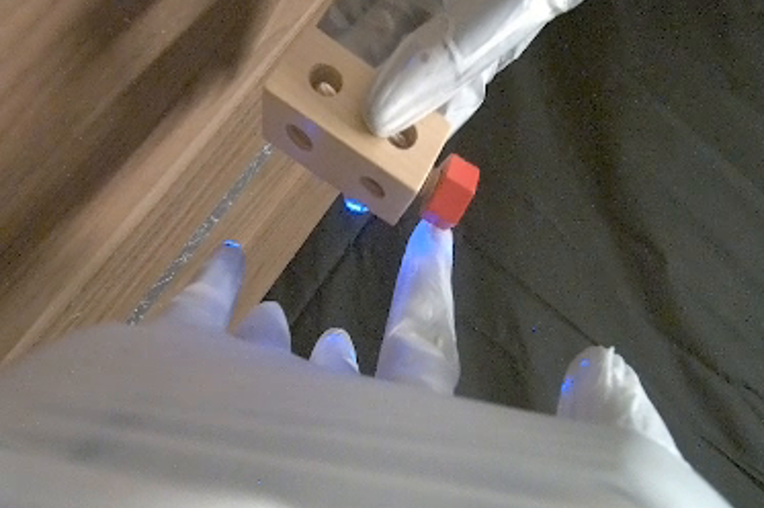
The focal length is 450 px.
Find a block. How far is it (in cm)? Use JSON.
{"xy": [345, 121], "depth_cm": 15.9}
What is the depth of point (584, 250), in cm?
67.8
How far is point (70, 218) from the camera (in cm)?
22.2
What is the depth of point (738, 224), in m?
0.731
